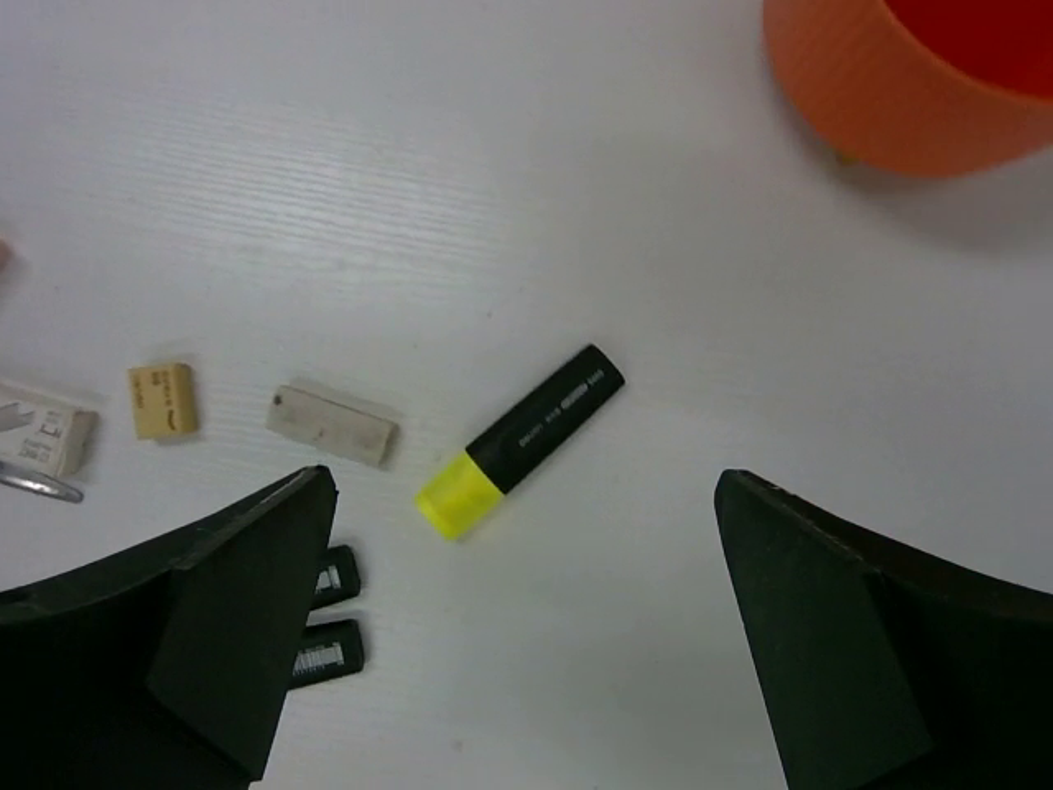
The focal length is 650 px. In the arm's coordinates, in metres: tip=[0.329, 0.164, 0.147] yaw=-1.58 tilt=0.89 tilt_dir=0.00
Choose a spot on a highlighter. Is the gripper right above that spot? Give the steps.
Highlighter: pixel (543, 420)
Where the gripper would land: (529, 451)
Gap right in the image ~ 0.006 m
Gap up in the image ~ 0.013 m
Image right, in the arm's axes = (cos(yaw), sin(yaw)) = (cos(-1.58), sin(-1.58)) = (-0.009, -1.000)
Image up, in the arm's axes = (-sin(yaw), cos(yaw)) = (1.000, -0.009)
Move = gap right * image right + gap up * image up = 0.006 * (-0.009, -1.000) + 0.013 * (1.000, -0.009) = (0.013, -0.006) m
Target = tip + move = (0.329, 0.164) + (0.013, -0.006) = (0.342, 0.158) m
Length of the move = sqrt(0.013**2 + (-0.006)**2) = 0.014 m
Lined up (within 0.02 m)? 0.014 < 0.02, so yes
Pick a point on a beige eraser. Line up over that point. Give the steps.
Beige eraser: pixel (162, 387)
Where the gripper would land: (529, 451)
Gap right in the image ~ -0.161 m
Gap up in the image ~ 0.029 m
Image right, in the arm's axes = (cos(yaw), sin(yaw)) = (cos(-1.58), sin(-1.58)) = (-0.009, -1.000)
Image up, in the arm's axes = (-sin(yaw), cos(yaw)) = (1.000, -0.009)
Move = gap right * image right + gap up * image up = -0.161 * (-0.009, -1.000) + 0.029 * (1.000, -0.009) = (0.030, 0.161) m
Target = tip + move = (0.329, 0.164) + (0.030, 0.161) = (0.359, 0.325) m
Length of the move = sqrt(0.030**2 + 0.161**2) = 0.164 m
Lined up to begin with (within 0.02 m)? 0.164 >= 0.02, so no
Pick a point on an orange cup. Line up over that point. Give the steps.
Orange cup: pixel (915, 86)
Where the gripper would land: (529, 451)
Gap right in the image ~ 0.129 m
Gap up in the image ~ 0.123 m
Image right, in the arm's axes = (cos(yaw), sin(yaw)) = (cos(-1.58), sin(-1.58)) = (-0.009, -1.000)
Image up, in the arm's axes = (-sin(yaw), cos(yaw)) = (1.000, -0.009)
Move = gap right * image right + gap up * image up = 0.129 * (-0.009, -1.000) + 0.123 * (1.000, -0.009) = (0.122, -0.130) m
Target = tip + move = (0.329, 0.164) + (0.122, -0.130) = (0.451, 0.034) m
Length of the move = sqrt(0.122**2 + (-0.130)**2) = 0.178 m
Lined up to begin with (within 0.02 m)? 0.178 >= 0.02, so no
